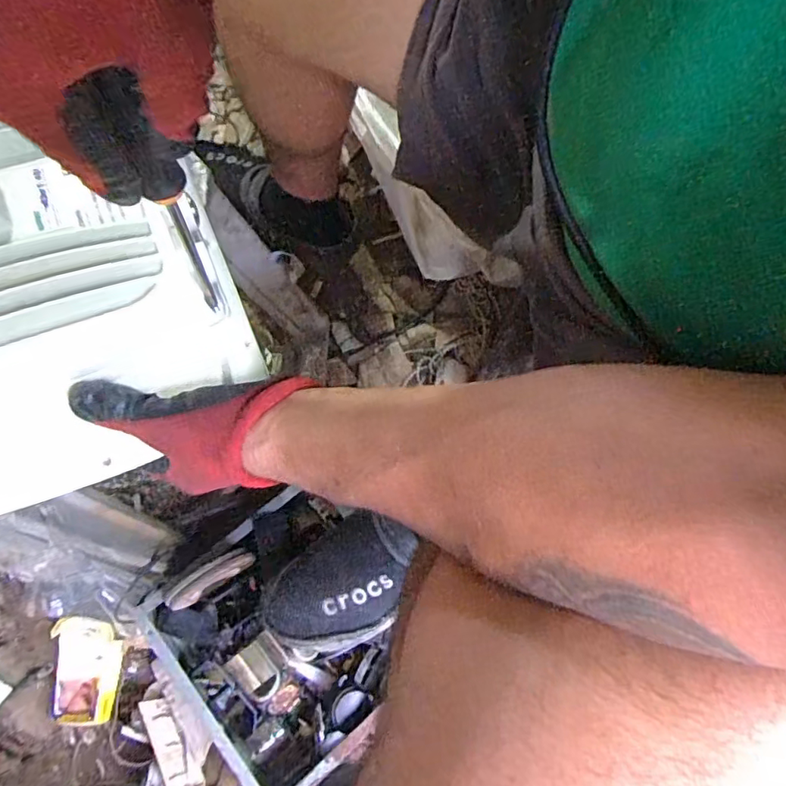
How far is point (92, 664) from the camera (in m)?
0.628
